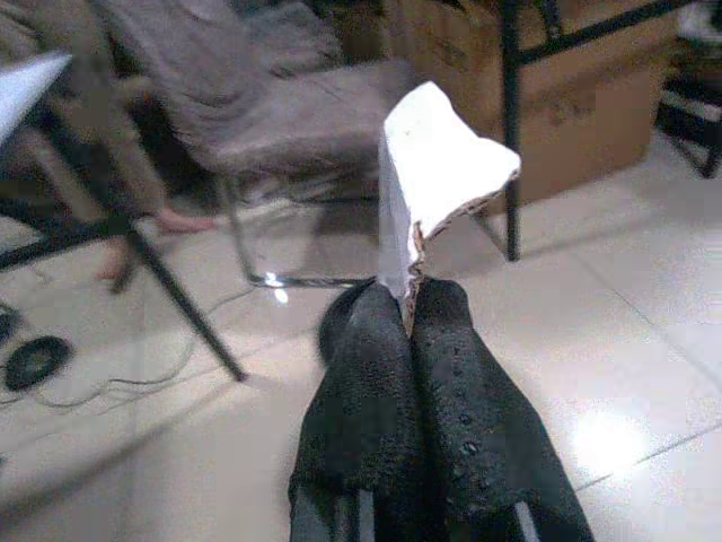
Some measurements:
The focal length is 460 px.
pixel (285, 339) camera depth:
1070 mm
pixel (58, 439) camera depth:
1024 mm
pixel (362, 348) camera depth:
69 mm
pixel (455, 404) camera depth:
62 mm
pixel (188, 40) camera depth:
908 mm
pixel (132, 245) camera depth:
734 mm
